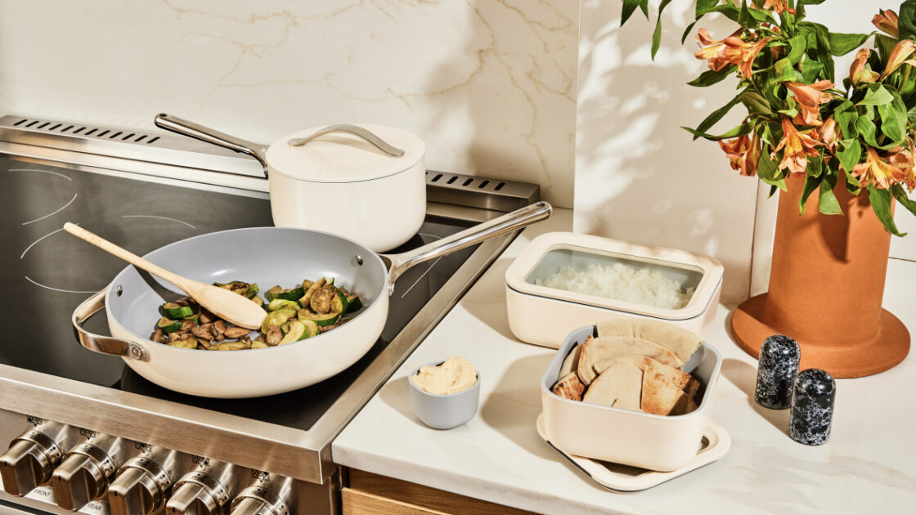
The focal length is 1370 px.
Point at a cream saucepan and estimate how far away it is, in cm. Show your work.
Position in the image: (337, 178)
Edge pixels: (155, 123), (425, 202)
Span in the image = √((425 − 155)² + (202 − 123)²) = 281 px
Actual span ≈ 35.8 cm
Depth = focal length × actual span ÷ span in the image = 1370 × 35.8 ÷ 281 = 174.5 cm
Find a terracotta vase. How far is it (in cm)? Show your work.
Position in the image: (826, 288)
Edge pixels: (801, 174), (841, 376)
Span in the image = √((841 − 801)² + (376 − 174)²) = 206 px
Actual span ≈ 22.4 cm
Depth = focal length × actual span ÷ span in the image = 1370 × 22.4 ÷ 206 = 149.0 cm
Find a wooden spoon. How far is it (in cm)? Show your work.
Position in the image: (193, 288)
Edge pixels: (63, 226), (263, 320)
Span in the image = √((263 − 63)² + (320 − 226)²) = 221 px
Actual span ≈ 25.0 cm
Depth = focal length × actual span ÷ span in the image = 1370 × 25.0 ÷ 221 = 155.0 cm
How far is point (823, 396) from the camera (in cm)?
135.1
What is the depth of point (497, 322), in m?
1.609
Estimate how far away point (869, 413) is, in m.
1.424
